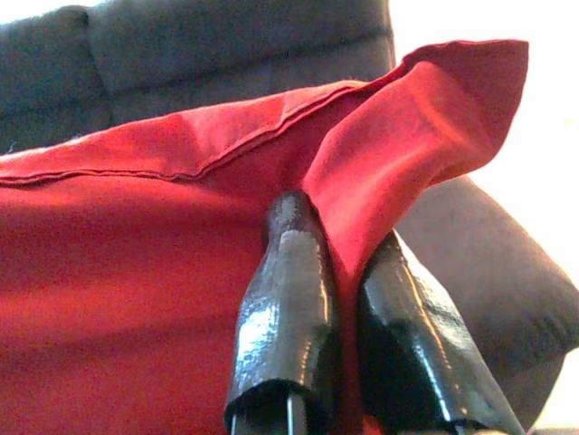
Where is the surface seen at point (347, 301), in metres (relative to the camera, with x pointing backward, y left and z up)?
(-0.061, -0.010, -0.015)

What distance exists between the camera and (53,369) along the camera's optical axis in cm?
8.7

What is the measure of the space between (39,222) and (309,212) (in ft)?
0.233

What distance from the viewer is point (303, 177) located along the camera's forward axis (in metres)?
0.105

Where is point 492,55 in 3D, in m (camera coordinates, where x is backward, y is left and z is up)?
(-0.082, -0.045, 0.035)

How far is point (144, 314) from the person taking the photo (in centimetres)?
9.3

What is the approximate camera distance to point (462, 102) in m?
0.085

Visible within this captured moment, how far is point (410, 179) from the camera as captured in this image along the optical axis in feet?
0.237

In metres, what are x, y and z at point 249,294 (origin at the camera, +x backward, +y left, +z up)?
(-0.062, 0.007, -0.014)

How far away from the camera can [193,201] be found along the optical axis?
0.104m

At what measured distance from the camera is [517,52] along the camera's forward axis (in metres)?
0.080

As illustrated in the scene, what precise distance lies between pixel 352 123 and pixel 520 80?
38 mm

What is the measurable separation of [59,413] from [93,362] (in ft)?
0.038

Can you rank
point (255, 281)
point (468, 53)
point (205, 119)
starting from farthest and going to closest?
point (205, 119), point (468, 53), point (255, 281)

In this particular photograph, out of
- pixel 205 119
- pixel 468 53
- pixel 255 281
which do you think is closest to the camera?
pixel 255 281

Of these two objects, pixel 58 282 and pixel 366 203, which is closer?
pixel 366 203

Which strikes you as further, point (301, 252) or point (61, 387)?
point (61, 387)

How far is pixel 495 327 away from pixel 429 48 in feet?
0.961

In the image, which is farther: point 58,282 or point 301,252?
point 58,282

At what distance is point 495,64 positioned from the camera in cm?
8.2

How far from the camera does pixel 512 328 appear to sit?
302 mm

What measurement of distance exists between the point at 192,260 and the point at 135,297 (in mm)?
17

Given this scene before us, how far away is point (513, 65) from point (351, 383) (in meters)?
0.075
